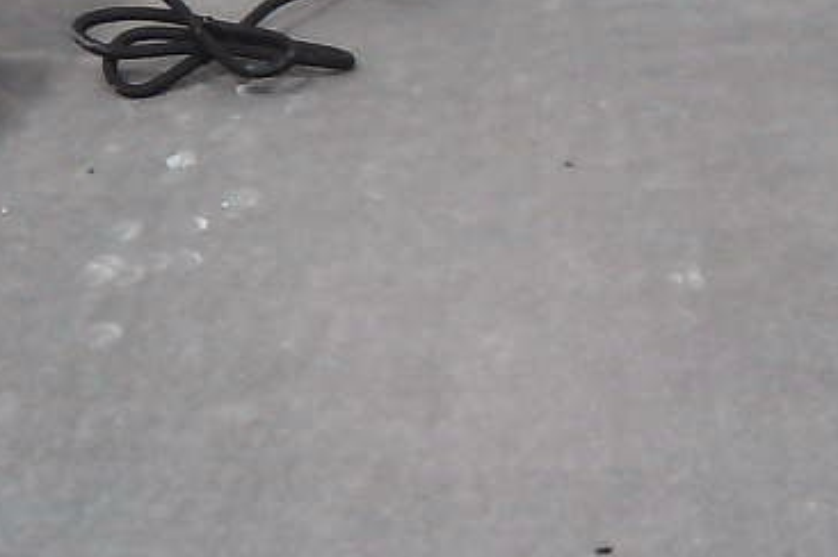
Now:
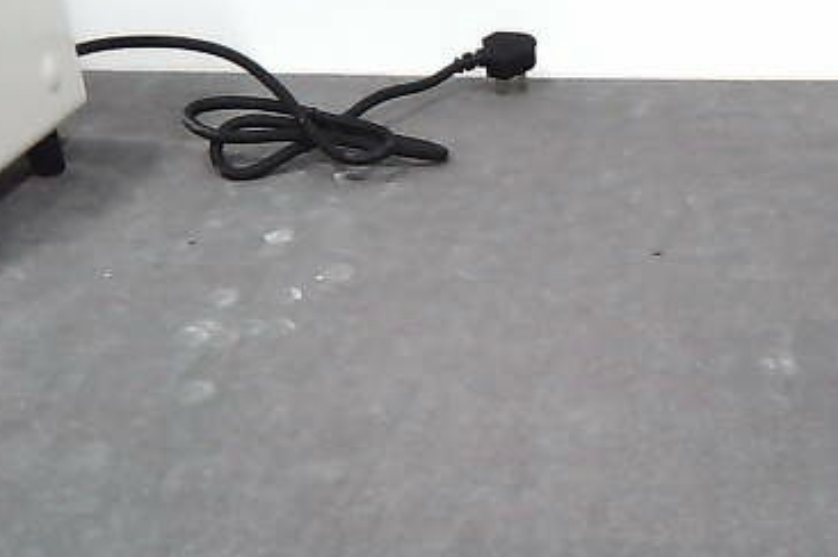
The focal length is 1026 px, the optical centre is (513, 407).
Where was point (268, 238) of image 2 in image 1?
[170, 163]
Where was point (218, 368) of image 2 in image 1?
[125, 308]
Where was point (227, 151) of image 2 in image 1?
[121, 68]
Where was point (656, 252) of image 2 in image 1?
[567, 162]
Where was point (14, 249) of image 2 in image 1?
out of view
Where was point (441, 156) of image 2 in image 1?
[348, 64]
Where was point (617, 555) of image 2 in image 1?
[528, 483]
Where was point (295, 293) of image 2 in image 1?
[201, 222]
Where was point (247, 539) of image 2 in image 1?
[163, 487]
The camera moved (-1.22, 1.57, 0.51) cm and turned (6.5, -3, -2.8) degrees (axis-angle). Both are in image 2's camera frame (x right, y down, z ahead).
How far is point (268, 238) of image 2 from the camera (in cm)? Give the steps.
In image 1: (170, 163)
Lens distortion: small
Without the rotation = (170, 163) rotated by (-6.5, 3, 2.8) degrees = (244, 272)
Disparity in y = 272 - 238 = 34 px
Pixels from centre = 272 - 407 = -135 px
Depth = (focal length × move down - pixels from centre × move ahead) / disparity = (1026 × 1.57 - (-135) × 0.51) / 34 = (1610.82 - (-68.85)) / 34 = 1679.67 / 34 = 49.4 cm
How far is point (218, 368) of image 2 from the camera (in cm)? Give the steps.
In image 1: (125, 308)
Lens distortion: small
Without the rotation = (125, 308) rotated by (-6.5, 3, 2.8) degrees = (190, 408)
Disparity in y = 408 - 368 = 40 px
Pixels from centre = 408 - 407 = 1 px
Depth = (focal length × move down - pixels from centre × move ahead) / disparity = (1026 × 1.57 - 1 × 0.51) / 40 = (1610.82 - 0.51) / 40 = 1610.31 / 40 = 40.3 cm
